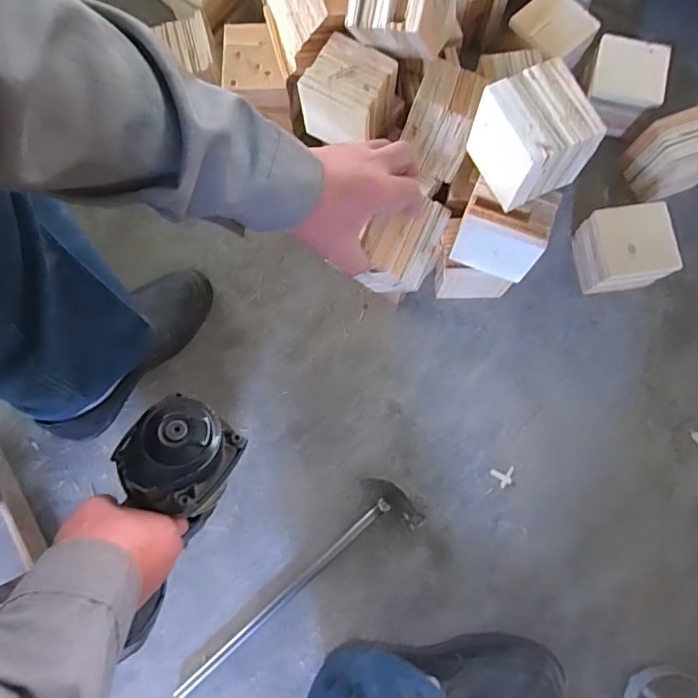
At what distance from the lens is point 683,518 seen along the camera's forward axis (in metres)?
0.612

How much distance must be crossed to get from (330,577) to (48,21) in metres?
0.608

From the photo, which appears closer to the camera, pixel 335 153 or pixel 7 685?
pixel 7 685

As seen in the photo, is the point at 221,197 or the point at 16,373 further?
the point at 16,373

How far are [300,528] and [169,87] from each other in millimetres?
512

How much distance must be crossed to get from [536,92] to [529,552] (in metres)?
0.533

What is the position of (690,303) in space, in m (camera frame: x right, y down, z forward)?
(0.485, -0.064, 0.683)

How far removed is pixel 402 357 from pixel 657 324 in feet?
1.189

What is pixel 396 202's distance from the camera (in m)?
0.438

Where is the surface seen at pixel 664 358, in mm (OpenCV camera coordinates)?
(438, 12, 668)

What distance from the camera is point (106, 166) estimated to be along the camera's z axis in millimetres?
301

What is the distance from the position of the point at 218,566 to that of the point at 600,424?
53.9cm

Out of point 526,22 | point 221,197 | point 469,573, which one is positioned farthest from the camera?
point 526,22

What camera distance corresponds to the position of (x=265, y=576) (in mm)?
622

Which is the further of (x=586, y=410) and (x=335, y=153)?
(x=586, y=410)

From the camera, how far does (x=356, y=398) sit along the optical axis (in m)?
0.661

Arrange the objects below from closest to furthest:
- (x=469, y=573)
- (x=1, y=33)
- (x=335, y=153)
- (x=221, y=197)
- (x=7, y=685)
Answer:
(x=1, y=33), (x=7, y=685), (x=221, y=197), (x=335, y=153), (x=469, y=573)

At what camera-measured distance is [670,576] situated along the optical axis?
0.585 metres

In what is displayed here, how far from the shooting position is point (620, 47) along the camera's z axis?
67.8 cm

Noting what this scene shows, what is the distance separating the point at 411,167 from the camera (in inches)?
18.25

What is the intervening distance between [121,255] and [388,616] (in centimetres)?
62.2

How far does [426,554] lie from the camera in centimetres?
62.9

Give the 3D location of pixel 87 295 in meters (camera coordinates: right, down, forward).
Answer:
(-0.272, -0.055, 0.501)
